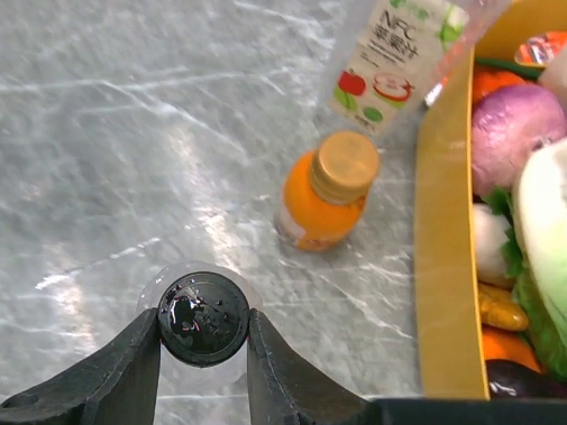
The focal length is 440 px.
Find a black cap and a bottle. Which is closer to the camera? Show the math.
Black cap: at (203, 308), depth ≈ 13.7 cm
Bottle: at (330, 179), depth ≈ 26.4 cm
Depths: 13.7 < 26.4
Answer: black cap
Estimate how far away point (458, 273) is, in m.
0.274
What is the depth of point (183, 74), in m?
0.413
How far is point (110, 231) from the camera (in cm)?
38.4
